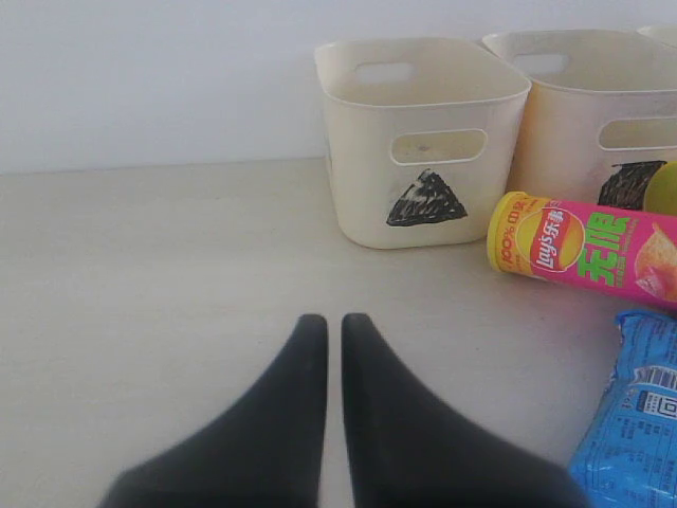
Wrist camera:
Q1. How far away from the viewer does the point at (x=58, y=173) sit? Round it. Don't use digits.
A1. Sixty-seven centimetres

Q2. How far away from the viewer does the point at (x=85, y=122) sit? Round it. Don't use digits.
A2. Sixty-five centimetres

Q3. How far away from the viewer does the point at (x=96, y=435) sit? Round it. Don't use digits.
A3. Thirty-three centimetres

